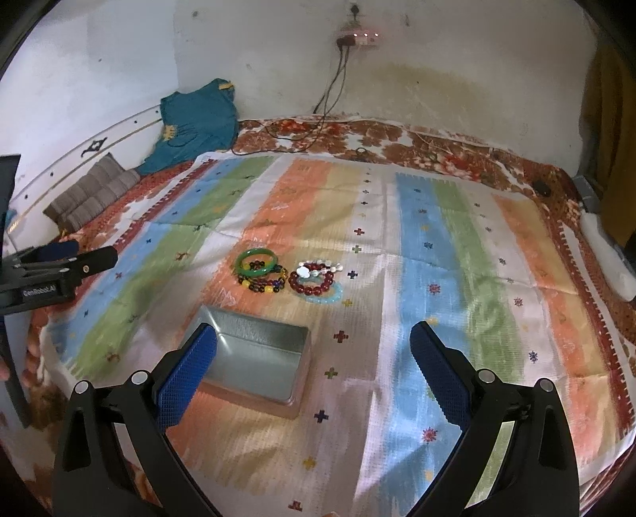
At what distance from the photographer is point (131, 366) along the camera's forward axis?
0.830 ft

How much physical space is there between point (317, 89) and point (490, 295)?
1002mm

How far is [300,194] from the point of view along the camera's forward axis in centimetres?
58.6

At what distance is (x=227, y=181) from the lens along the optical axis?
65.1 cm

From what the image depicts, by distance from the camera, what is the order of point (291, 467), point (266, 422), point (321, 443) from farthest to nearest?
1. point (266, 422)
2. point (321, 443)
3. point (291, 467)

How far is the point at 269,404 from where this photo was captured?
0.204 meters

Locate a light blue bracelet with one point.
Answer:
[333, 295]

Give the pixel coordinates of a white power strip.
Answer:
(608,255)

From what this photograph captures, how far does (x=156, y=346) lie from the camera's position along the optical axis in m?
0.287

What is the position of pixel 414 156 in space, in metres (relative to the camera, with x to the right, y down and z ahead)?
(0.346, -0.367, 0.766)

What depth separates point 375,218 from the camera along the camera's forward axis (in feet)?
1.674

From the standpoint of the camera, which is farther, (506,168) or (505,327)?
(506,168)

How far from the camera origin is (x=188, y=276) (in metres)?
0.392

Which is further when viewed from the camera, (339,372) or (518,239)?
(518,239)

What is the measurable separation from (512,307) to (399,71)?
3.032 feet

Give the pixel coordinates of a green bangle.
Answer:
(256, 263)

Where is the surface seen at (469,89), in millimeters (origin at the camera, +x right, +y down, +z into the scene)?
(616, -692, 665)

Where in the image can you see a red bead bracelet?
(312, 283)

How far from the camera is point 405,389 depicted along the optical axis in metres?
0.257

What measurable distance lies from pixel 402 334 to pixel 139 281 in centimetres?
47.0

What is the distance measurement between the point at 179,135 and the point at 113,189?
0.365 meters
